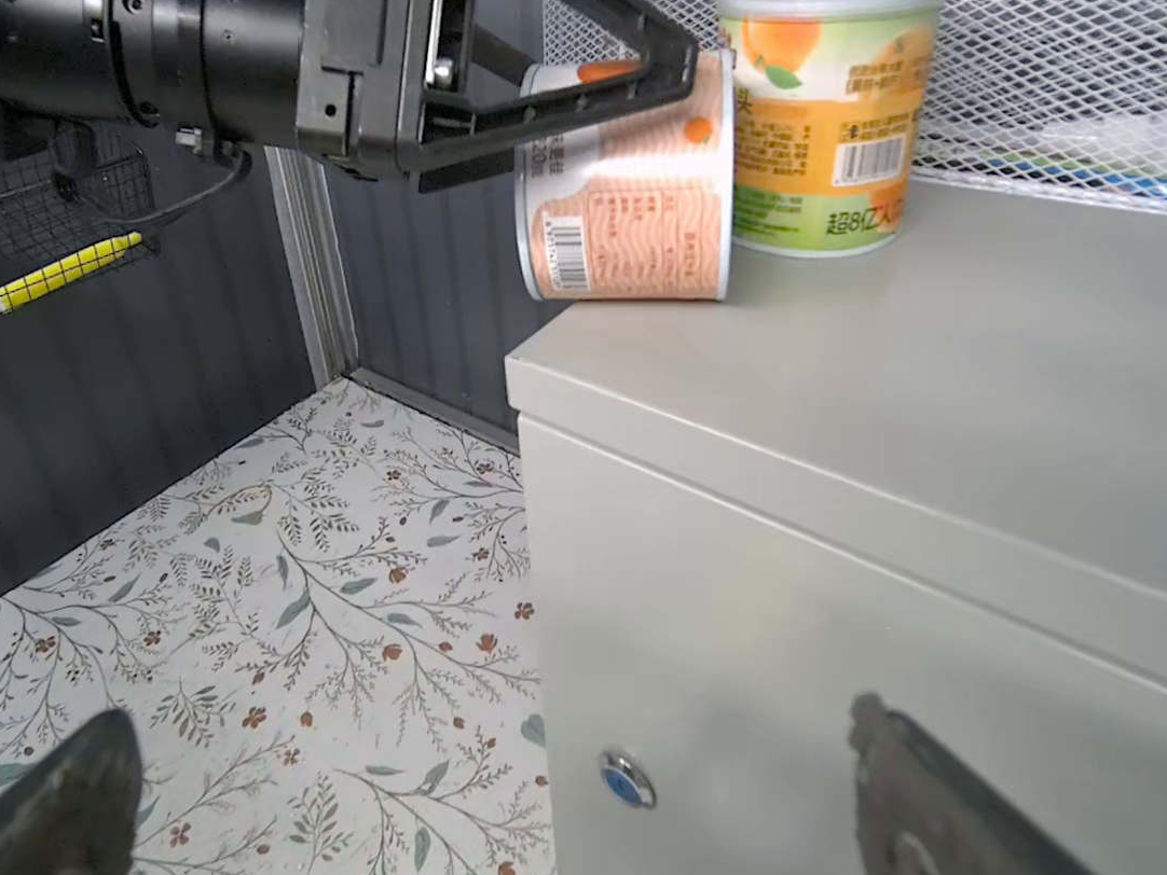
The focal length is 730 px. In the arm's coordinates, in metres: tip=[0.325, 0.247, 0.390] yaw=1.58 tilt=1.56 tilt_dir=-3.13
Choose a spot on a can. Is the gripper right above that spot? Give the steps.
Can: at (621, 185)
Where the gripper would land: below the image
Gap right in the image ≈ 0.040 m
Gap up in the image ≈ 0.153 m
Image right, in the arm's axes = (cos(yaw), sin(yaw)) = (cos(1.58), sin(1.58)) = (-0.009, 1.000)
Image up, in the arm's axes = (-sin(yaw), cos(yaw)) = (-1.000, -0.009)
Move = gap right × image right + gap up × image up = 0.040 × (-0.009, 1.000) + 0.153 × (-1.000, -0.009) = (-0.153, 0.039) m
Goal = tip + move = (0.325, 0.247) + (-0.153, 0.039) = (0.172, 0.286) m
Distance to move = √((-0.153)² + 0.039²) = 0.158 m
Lined up (within 0.02 m)? 0.158 ≥ 0.02, so no
